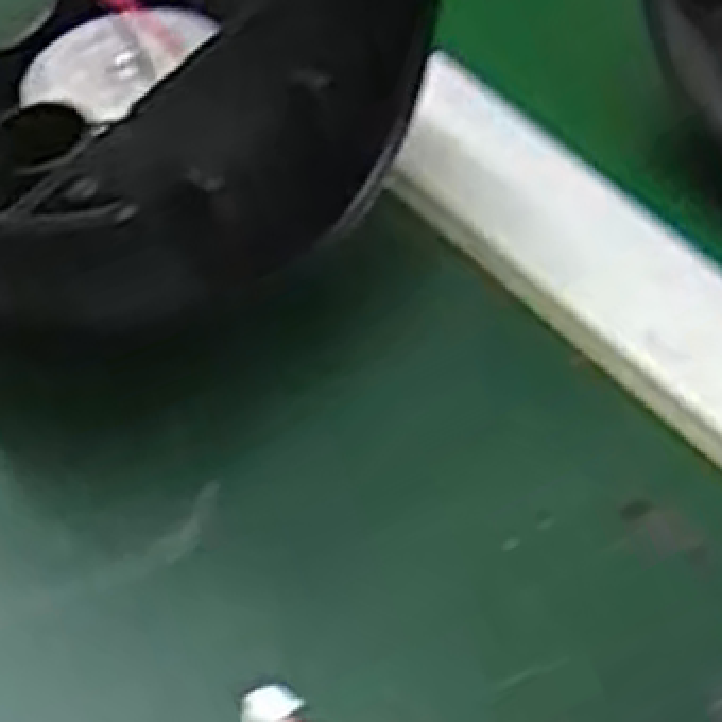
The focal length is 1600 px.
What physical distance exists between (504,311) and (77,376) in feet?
0.311

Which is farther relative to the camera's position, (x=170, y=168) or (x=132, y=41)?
(x=132, y=41)

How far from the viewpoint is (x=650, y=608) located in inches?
13.07

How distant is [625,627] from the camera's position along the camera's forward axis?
330 mm

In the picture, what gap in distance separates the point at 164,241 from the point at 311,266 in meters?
0.034

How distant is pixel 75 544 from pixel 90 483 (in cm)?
1.3

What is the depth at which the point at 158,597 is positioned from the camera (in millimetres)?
323

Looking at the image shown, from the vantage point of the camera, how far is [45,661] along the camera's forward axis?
313 mm

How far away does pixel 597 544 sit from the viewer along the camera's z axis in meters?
0.338

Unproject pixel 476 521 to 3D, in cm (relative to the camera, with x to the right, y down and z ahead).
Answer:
(2.4, 3.4, 33.6)

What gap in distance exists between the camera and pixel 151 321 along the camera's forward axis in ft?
1.075

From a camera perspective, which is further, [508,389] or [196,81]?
[508,389]

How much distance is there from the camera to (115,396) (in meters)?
0.330

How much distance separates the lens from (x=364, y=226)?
0.345 meters

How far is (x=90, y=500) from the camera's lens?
32.9cm

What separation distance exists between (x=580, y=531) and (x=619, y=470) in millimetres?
17

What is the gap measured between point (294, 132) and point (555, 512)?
9.7cm

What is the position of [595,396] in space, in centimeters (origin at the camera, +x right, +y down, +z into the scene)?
(5.2, 0.8, 35.3)

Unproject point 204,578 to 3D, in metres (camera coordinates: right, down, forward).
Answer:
(-0.032, 0.044, 0.326)

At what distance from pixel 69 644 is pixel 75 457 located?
0.127 ft
